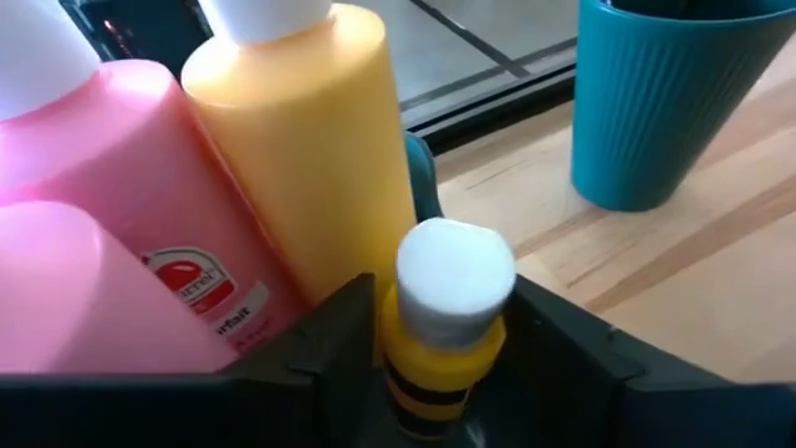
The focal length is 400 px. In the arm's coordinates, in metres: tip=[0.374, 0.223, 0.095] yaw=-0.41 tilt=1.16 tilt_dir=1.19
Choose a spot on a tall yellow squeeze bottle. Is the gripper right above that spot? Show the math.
Tall yellow squeeze bottle: pixel (316, 148)
Going straight down, the gripper lands at: (437, 297)
Error right in the picture ≈ -0.025 m
Error up in the picture ≈ 0.008 m
Picture right, in the arm's axes = (cos(yaw), sin(yaw)) = (cos(-0.41), sin(-0.41)) = (0.917, -0.399)
Picture up, in the arm's axes = (-sin(yaw), cos(yaw)) = (0.399, 0.917)
Move = error right · picture right + error up · picture up = -0.025 · (0.917, -0.399) + 0.008 · (0.399, 0.917) = (-0.020, 0.017) m
New position = tip + move = (0.374, 0.223) + (-0.020, 0.017) = (0.354, 0.240) m
Length of the move = √((-0.020)² + 0.017²) = 0.026 m
Lined up (within 0.02 m)? 0.026 ≥ 0.02, so no
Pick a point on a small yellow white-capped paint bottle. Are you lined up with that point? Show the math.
Small yellow white-capped paint bottle: pixel (444, 326)
Going straight down, the gripper lands at: (437, 297)
Error right in the picture ≈ 0.000 m
Error up in the picture ≈ -0.022 m
Picture right, in the arm's axes = (cos(yaw), sin(yaw)) = (cos(-0.41), sin(-0.41)) = (0.917, -0.399)
Picture up, in the arm's axes = (-sin(yaw), cos(yaw)) = (0.399, 0.917)
Move = error right · picture right + error up · picture up = 0.000 · (0.917, -0.399) + (-0.022) · (0.399, 0.917) = (-0.009, -0.020) m
New position = tip + move = (0.374, 0.223) + (-0.009, -0.020) = (0.365, 0.203) m
Length of the move = √((-0.009)² + (-0.020)²) = 0.022 m
Lined up (within 0.02 m)? 0.022 ≥ 0.02, so no
